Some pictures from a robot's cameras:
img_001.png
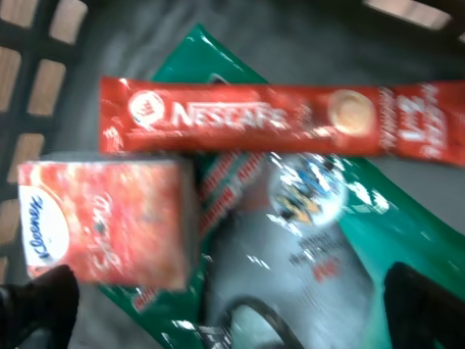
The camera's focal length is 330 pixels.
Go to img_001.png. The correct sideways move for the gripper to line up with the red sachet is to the right.
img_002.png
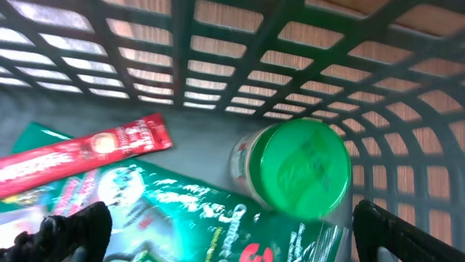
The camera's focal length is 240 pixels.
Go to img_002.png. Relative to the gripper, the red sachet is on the left.
